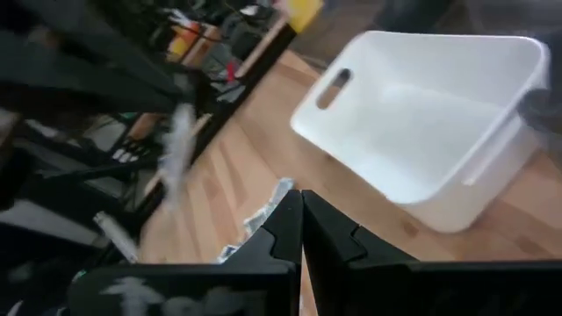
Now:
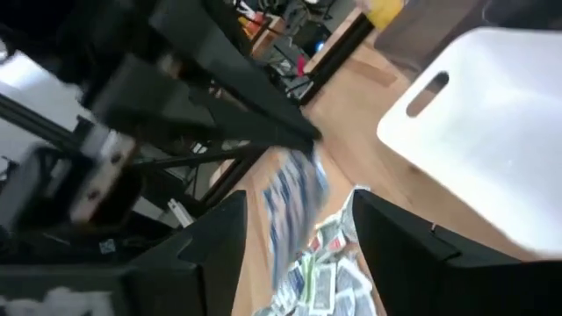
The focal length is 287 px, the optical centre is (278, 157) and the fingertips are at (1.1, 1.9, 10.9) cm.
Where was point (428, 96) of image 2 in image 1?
[335, 90]
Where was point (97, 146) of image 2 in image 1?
out of view
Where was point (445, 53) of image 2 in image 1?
[344, 53]
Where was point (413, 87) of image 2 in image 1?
[319, 82]
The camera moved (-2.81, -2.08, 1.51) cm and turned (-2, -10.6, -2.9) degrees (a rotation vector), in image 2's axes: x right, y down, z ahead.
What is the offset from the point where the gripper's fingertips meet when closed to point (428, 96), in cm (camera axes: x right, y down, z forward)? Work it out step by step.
Match in image 1: (335, 90)
Lens distortion: small, but the parallax is too slight for a reliable depth
Depth by eye: about 31.2 cm
Right of the camera: about 16.5 cm
Down from the camera: about -6.8 cm
Offset = (right, down, depth) - fingertips = (16.5, -6.8, 31.2) - (1.1, 1.9, 10.9) = (15.4, -8.7, 20.3) cm
Between the fingers? no
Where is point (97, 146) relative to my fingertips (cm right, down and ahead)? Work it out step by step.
Match in image 1: out of view, so can't triangulate
Depth by eye: about 12.2 cm
Right of the camera = (x - centre x) * depth / focal length = (97 - 278) * 12.2 / 287 = -7.7 cm
Down from the camera = (y - centre y) * depth / focal length = (146 - 157) * 12.2 / 287 = -0.5 cm
Offset = (right, down, depth) - fingertips = (-7.7, -0.5, 12.2) - (1.1, 1.9, 10.9) = (-8.8, -2.4, 1.3) cm
Between the fingers? no
